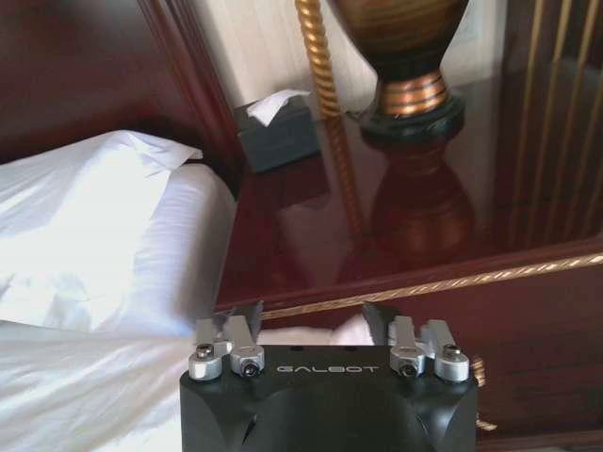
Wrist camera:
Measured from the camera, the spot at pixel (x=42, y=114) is 76.5 cm away.
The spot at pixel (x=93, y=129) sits 78.9 cm from the camera.
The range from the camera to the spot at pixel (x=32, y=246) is 52.7 cm.
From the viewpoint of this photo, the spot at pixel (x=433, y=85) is 59.2 cm away.
